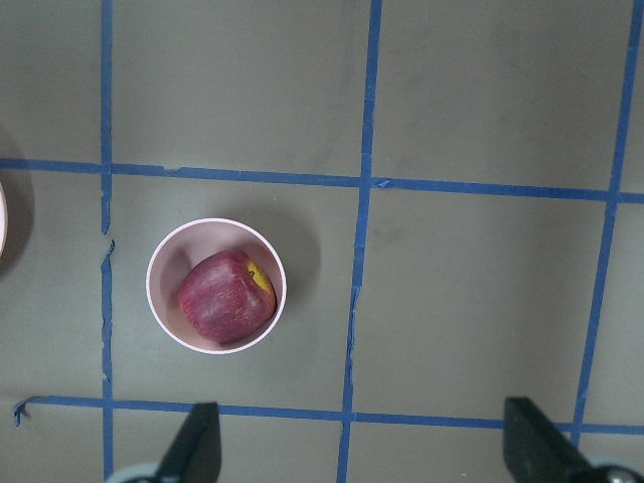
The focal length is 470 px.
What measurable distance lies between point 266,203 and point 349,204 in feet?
0.257

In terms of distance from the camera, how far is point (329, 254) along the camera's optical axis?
44.5cm

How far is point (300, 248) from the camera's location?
0.445m

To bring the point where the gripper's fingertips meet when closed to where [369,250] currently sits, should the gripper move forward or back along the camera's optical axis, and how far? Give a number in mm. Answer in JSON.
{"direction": "forward", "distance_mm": 284}

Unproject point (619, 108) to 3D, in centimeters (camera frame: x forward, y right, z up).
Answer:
(42.4, 27.0, 12.3)

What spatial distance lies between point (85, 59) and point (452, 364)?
1.466 ft

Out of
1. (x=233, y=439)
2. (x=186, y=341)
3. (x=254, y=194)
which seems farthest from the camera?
(x=233, y=439)

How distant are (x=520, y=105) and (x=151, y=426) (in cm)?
47.4

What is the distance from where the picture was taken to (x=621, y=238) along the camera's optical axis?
442mm

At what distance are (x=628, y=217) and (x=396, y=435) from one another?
307 millimetres

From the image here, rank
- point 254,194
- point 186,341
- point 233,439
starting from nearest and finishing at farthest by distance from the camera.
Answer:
point 186,341 < point 254,194 < point 233,439

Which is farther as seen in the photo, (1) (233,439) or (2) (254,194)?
(1) (233,439)

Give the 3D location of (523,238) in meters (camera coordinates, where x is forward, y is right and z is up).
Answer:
(0.442, 0.190, 0.004)

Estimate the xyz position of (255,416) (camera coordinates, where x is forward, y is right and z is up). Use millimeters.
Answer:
(471, -69, -174)

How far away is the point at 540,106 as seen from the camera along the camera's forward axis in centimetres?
42.4

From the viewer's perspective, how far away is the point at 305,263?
44.7 cm

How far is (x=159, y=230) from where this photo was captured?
1.454 feet

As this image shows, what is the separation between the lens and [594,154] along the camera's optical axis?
431 mm

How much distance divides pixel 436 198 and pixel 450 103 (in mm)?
87

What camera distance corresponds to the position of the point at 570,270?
0.447 meters

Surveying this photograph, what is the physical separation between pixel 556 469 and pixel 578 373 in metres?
0.409

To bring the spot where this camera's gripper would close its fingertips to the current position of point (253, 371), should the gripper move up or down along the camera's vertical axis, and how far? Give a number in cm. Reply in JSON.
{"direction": "down", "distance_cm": 7.0}

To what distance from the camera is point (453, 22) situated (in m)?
0.413

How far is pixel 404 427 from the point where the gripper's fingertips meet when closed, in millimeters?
344

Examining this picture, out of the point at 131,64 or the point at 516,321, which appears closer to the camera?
the point at 131,64

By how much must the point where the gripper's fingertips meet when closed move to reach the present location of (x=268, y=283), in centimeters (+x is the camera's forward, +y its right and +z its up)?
(24.7, -6.0, 2.3)

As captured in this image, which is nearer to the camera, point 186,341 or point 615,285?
point 186,341
